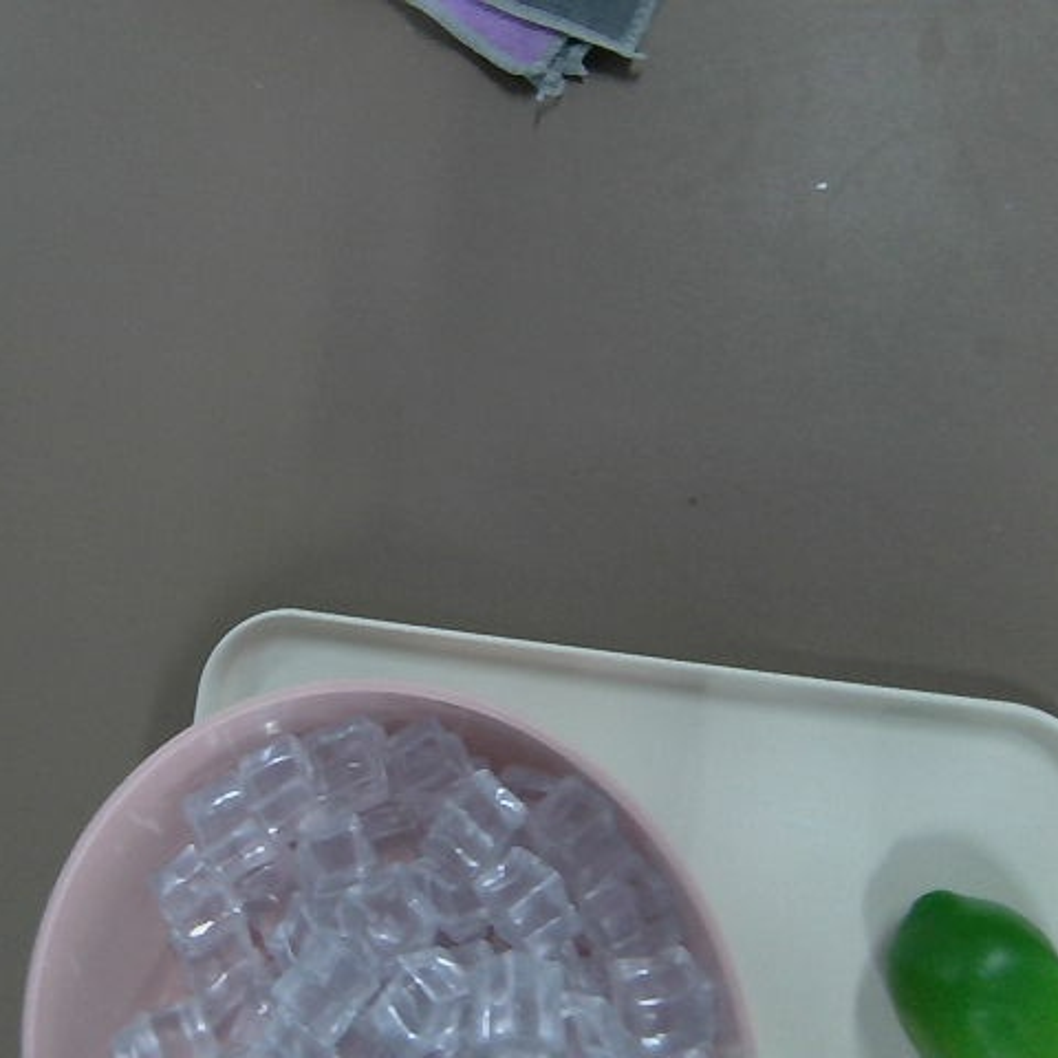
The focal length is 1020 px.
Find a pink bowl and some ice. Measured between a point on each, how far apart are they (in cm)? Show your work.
Pink bowl: pixel (100, 964), depth ≈ 30.9 cm
Ice: pixel (525, 902), depth ≈ 29.9 cm
Difference in the image plane ≈ 13.0 cm
Depth difference = 30.9 - 29.9 = 1.0 cm
Distance = √(difference in the image plane² + depth difference²) = √(13.0² + 1.0²) = 13.0 cm
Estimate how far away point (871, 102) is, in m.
0.363
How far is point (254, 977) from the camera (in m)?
0.316
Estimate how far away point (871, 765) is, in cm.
33.6
